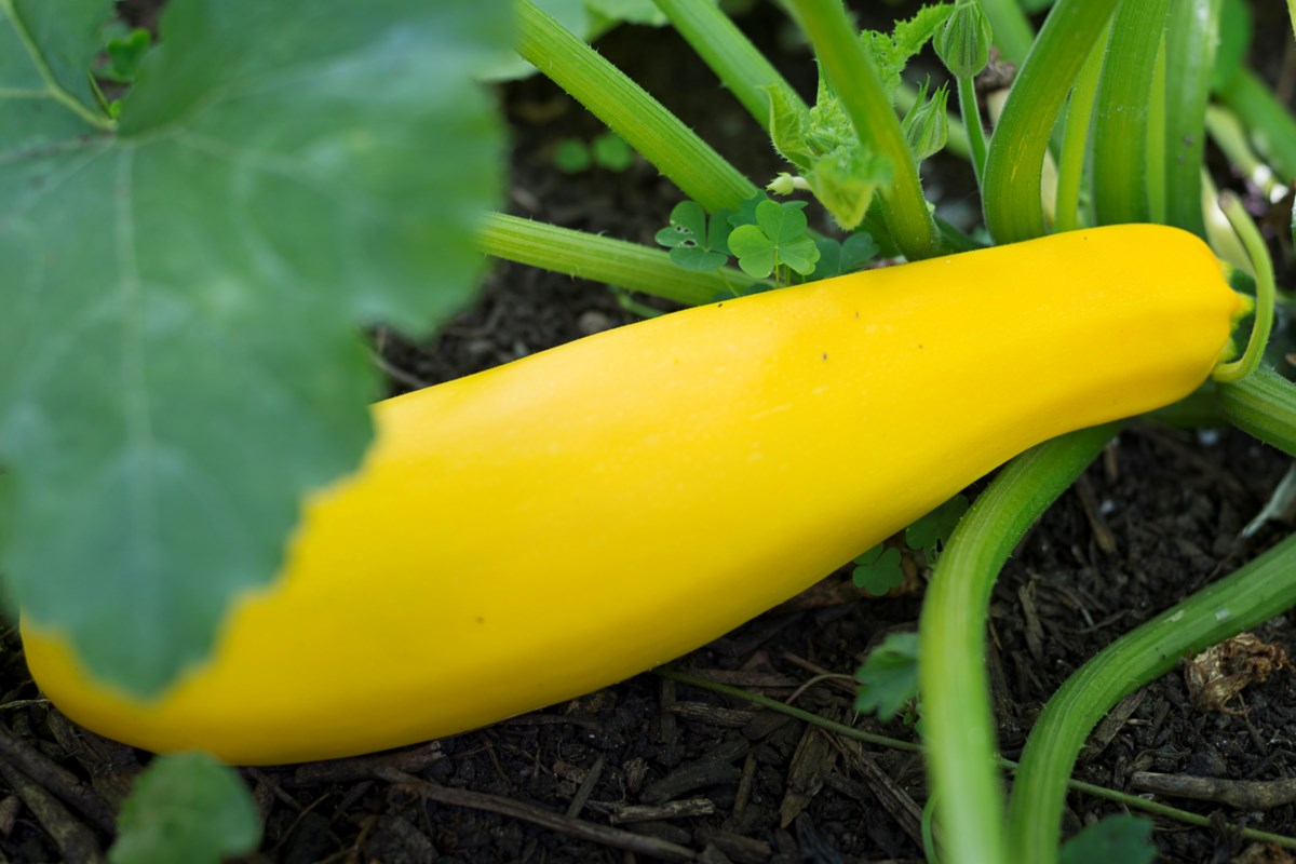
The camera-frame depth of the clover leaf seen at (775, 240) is 17.4 inches.
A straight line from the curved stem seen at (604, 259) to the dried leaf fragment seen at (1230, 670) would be 7.0 inches long.
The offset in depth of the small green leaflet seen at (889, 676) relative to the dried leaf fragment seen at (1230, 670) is -2.9 inches.
